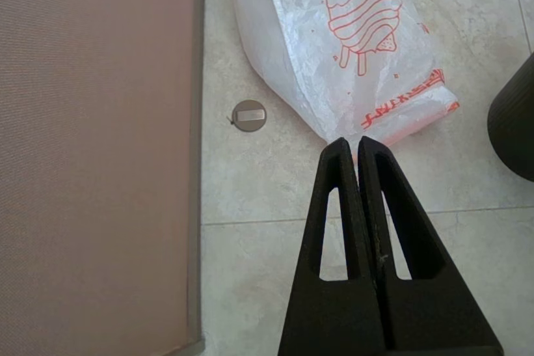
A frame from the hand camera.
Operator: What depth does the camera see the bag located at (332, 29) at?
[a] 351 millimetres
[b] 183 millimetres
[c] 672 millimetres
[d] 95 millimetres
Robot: [c] 672 millimetres
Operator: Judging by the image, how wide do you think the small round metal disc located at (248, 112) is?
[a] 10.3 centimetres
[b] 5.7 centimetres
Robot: [b] 5.7 centimetres
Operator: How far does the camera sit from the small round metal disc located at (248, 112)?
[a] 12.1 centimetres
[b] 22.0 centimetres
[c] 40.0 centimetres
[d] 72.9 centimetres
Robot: [d] 72.9 centimetres
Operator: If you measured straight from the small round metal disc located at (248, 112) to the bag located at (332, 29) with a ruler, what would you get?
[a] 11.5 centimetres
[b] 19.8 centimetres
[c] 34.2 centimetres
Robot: [b] 19.8 centimetres
